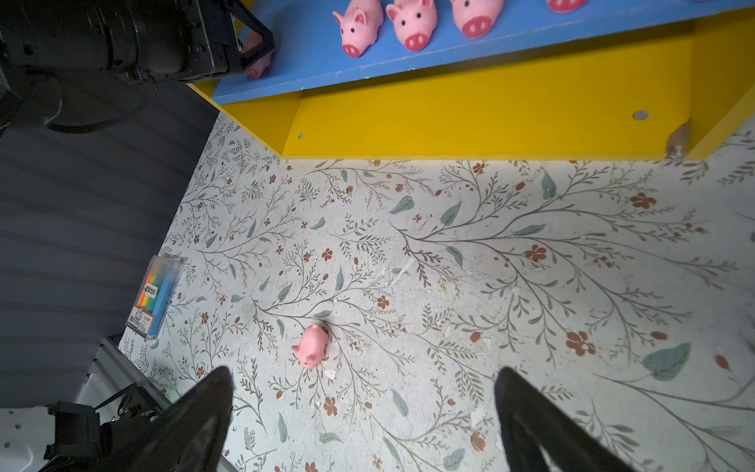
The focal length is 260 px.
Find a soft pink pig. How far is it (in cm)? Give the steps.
Location: (413, 15)
Edge pixels: (394, 25), (436, 25)
Size in pixels = 436 - 394 = 42 px
Real size: about 3.1 cm
Distance from the camera = focal length * real size / size in pixels = 260 * 3.1 / 42 = 19.2 cm
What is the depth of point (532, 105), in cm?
28.4
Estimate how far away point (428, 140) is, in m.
0.34
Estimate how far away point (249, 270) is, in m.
0.43
